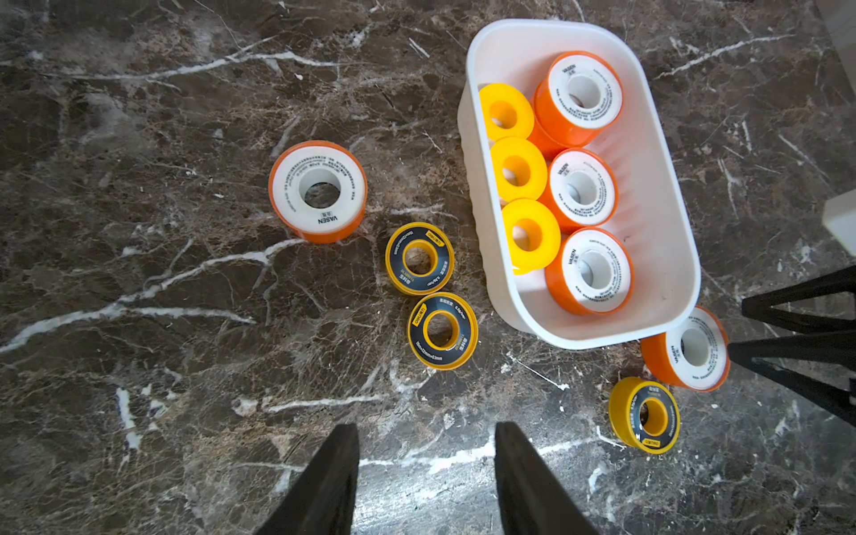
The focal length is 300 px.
**If you widened the canvas to add room next to the orange white-faced tape spool at x=316, y=162 on the side away from the plain yellow spool at x=527, y=214, which edge would you extend, right or left?**
Left.

**Pushing the plain yellow spool at x=527, y=214 away from the orange white-faced tape spool at x=316, y=162: right or left, camera view?**
Right.

